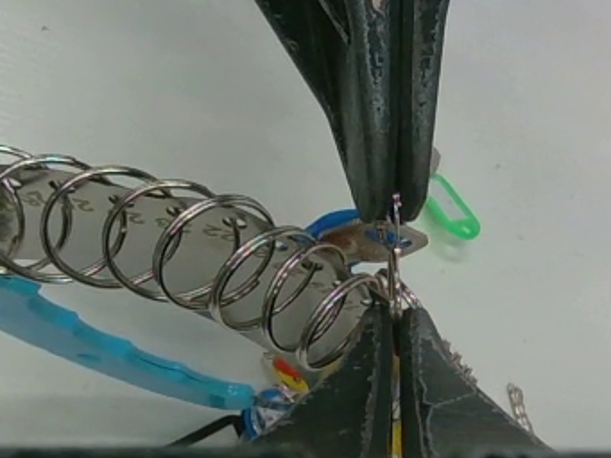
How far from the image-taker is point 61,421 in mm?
247

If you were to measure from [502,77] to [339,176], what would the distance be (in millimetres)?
148

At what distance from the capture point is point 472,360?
0.329 meters

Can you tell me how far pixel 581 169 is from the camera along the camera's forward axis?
0.418 metres

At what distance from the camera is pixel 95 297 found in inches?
10.53

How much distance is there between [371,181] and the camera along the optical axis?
137mm

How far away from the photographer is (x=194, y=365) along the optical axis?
272mm

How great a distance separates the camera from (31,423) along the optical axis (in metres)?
0.243

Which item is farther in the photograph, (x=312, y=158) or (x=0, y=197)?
(x=312, y=158)

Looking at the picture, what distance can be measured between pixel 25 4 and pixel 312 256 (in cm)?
21.6

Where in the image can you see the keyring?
(104, 233)

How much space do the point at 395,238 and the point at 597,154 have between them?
33.8 cm

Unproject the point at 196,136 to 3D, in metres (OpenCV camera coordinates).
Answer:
(-0.046, -0.039, 0.310)

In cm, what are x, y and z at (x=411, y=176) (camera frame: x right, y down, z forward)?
(2.1, -1.0, 13.7)

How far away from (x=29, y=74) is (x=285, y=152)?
107mm

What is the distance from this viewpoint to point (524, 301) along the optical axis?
1.176ft

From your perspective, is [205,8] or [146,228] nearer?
[146,228]
